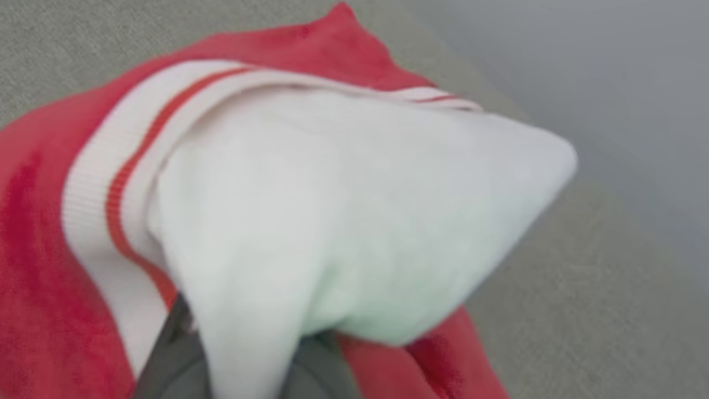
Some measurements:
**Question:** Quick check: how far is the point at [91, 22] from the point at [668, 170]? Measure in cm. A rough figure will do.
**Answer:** It comes to 45cm.

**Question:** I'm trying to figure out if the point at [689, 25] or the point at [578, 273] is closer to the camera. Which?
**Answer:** The point at [578, 273] sits closer.

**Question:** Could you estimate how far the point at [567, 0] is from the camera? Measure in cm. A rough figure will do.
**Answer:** Roughly 46cm.

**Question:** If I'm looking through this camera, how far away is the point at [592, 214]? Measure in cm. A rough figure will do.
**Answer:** Around 31cm.

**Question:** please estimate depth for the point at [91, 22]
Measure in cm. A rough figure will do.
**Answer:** The camera is 26cm from the point at [91, 22].

